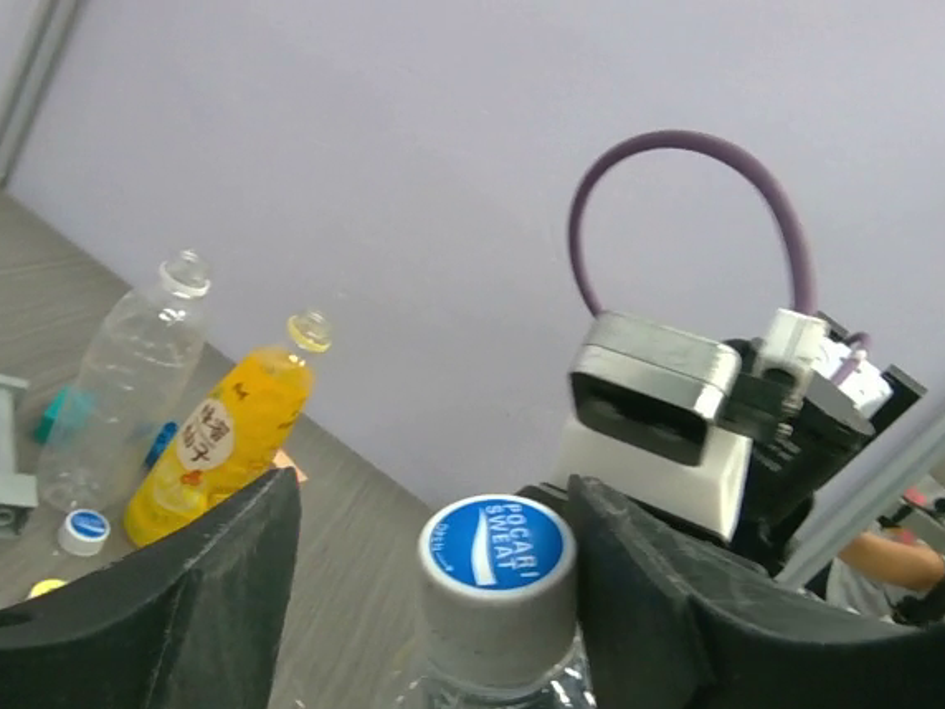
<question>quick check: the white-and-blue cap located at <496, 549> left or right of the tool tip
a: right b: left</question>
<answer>a: right</answer>
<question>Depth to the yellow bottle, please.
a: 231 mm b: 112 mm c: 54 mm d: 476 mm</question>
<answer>d: 476 mm</answer>
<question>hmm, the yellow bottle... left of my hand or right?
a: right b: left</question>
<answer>b: left</answer>
